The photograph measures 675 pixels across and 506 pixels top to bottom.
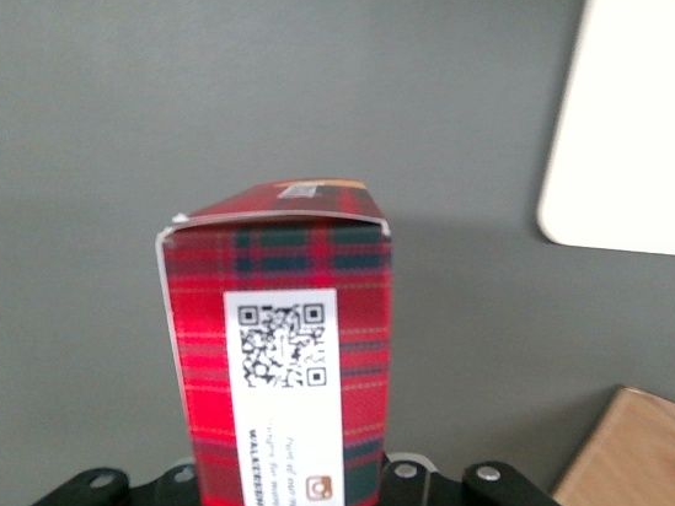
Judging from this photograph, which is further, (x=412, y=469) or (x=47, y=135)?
(x=47, y=135)

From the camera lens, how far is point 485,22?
410 mm

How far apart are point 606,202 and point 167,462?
0.532 m

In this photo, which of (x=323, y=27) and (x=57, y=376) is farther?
(x=57, y=376)

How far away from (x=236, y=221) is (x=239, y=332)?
0.022m

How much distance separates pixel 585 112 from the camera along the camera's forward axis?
17.13 inches

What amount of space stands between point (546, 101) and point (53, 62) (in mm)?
423

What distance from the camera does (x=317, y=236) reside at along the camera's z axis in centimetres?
9.1

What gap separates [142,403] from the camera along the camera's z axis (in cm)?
49.4

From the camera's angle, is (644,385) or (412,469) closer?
(412,469)

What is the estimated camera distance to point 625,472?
18.25 inches

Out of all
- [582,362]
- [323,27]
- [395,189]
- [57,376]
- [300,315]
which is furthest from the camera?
[582,362]

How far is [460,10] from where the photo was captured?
1.333ft

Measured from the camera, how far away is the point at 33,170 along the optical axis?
16.59 inches

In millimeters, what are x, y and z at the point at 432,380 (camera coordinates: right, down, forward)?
(102, 137, 507)

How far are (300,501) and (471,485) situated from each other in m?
0.039

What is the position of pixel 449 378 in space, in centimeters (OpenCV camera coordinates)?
(12.1, 13.6, 50.8)

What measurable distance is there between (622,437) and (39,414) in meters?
0.610

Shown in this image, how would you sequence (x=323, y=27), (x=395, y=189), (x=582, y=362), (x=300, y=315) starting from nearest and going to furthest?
1. (x=300, y=315)
2. (x=323, y=27)
3. (x=395, y=189)
4. (x=582, y=362)

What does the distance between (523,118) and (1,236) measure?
487 millimetres

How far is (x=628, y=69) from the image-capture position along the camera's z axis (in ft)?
1.399

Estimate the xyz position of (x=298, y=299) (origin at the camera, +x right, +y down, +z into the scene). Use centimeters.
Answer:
(-0.8, 0.9, 9.4)

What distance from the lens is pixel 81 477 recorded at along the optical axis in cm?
11.0
